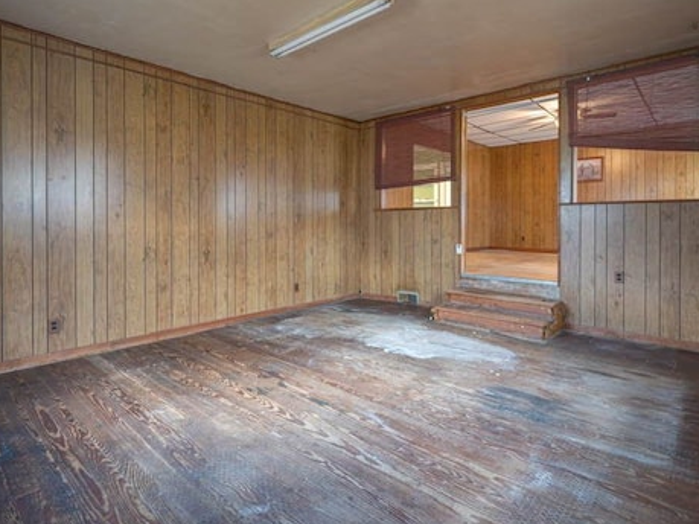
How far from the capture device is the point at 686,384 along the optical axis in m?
2.85

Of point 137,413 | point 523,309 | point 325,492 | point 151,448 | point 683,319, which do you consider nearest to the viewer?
point 325,492

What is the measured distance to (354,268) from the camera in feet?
20.7

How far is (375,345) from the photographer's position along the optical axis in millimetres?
3851

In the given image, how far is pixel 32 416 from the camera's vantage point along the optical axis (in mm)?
2488

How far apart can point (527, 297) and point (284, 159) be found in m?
3.25

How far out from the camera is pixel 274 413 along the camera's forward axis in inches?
97.8

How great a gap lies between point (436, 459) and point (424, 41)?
3066mm

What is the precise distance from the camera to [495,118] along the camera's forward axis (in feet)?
22.0

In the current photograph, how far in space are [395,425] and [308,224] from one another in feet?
12.0

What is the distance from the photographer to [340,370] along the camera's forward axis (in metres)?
3.18

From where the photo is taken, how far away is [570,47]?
138 inches

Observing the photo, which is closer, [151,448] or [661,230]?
[151,448]

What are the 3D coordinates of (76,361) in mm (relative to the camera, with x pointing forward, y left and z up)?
(3471, 2177, -793)

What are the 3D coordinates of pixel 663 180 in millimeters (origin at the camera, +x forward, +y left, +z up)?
(7109, -5372, 1399)

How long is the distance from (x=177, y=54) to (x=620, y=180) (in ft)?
24.8

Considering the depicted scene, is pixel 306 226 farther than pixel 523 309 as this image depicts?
Yes

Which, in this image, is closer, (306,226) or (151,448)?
(151,448)

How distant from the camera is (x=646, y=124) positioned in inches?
147

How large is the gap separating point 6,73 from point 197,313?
2.50 meters

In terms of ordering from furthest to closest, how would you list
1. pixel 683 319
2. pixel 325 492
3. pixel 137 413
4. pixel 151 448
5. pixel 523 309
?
1. pixel 523 309
2. pixel 683 319
3. pixel 137 413
4. pixel 151 448
5. pixel 325 492

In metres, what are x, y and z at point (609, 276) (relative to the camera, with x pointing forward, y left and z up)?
(4.06, -2.52, -0.14)

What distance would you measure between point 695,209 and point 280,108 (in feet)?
14.3
